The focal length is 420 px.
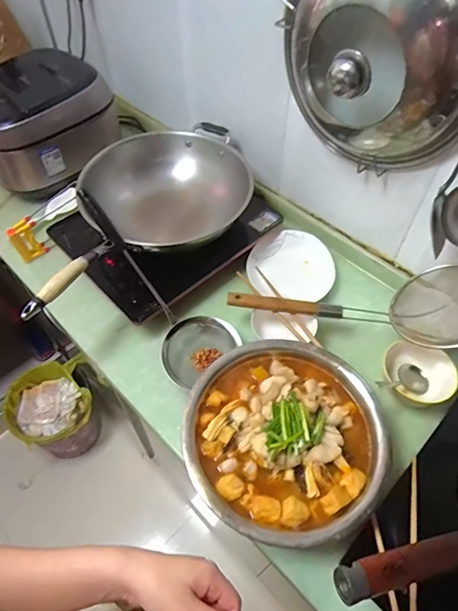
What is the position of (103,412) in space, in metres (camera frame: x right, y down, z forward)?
(-0.433, 0.368, 1.433)

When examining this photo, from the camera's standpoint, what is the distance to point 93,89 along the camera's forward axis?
3.053 feet

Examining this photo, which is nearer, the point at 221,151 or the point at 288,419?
the point at 288,419

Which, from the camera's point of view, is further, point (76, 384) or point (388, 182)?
point (76, 384)

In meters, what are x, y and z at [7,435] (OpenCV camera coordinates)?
(-0.788, 0.463, 1.481)

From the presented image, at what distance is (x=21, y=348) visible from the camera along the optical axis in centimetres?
157.6

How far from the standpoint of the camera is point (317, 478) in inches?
22.57

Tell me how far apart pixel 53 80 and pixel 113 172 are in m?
0.322

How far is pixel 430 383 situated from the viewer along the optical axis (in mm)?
700

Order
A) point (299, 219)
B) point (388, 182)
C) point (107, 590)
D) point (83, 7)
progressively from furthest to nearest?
point (83, 7) > point (299, 219) > point (388, 182) > point (107, 590)

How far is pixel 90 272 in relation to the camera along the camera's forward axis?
0.804 meters

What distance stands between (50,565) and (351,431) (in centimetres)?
42.2

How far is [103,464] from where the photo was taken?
4.840 feet

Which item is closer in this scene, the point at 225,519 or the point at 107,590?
the point at 107,590

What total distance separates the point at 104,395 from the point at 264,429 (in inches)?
37.56

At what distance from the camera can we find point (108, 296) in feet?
2.790

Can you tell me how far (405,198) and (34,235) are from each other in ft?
2.444

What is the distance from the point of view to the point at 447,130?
0.604 m

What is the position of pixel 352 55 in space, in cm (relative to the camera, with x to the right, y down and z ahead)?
(17.2, -34.9, 58.1)

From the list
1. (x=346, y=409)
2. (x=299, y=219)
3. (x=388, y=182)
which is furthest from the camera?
(x=299, y=219)

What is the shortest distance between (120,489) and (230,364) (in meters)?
1.074

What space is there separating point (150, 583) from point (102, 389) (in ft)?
3.566

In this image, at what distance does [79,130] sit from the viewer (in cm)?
93.9
